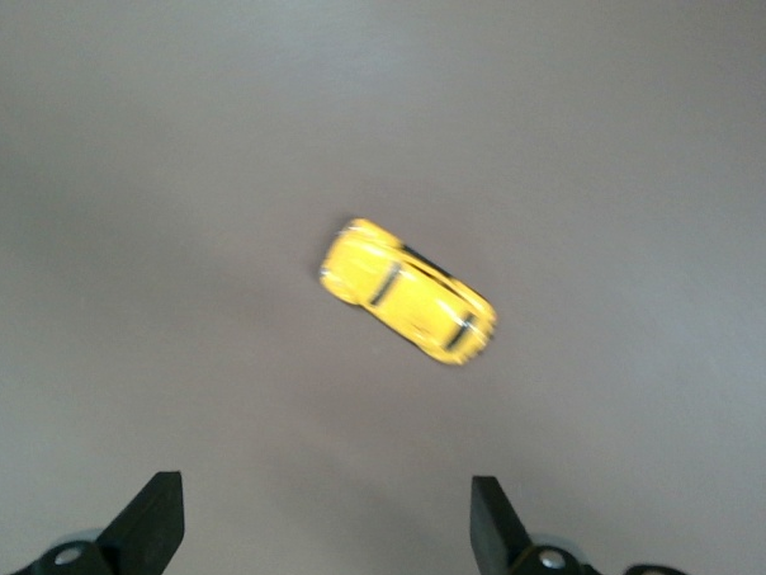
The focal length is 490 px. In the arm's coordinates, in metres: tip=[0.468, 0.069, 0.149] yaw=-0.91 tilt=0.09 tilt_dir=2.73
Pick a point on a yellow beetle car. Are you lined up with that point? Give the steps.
Yellow beetle car: pixel (373, 272)
Spot straight below the gripper: (363, 364)
Error right in the image ≈ 0.009 m
Error up in the image ≈ 0.060 m
Image right, in the arm's axes = (cos(yaw), sin(yaw)) = (cos(-0.91), sin(-0.91)) = (0.614, -0.790)
Image up, in the arm's axes = (-sin(yaw), cos(yaw)) = (0.790, 0.614)
Move = error right × image right + error up × image up = 0.009 × (0.614, -0.790) + 0.060 × (0.790, 0.614) = (0.053, 0.030) m
Target = tip + move = (0.468, 0.069) + (0.053, 0.030) = (0.521, 0.099) m
Distance to move = √(0.053² + 0.030²) = 0.061 m
Lined up (within 0.02 m)? 0.061 ≥ 0.02, so no
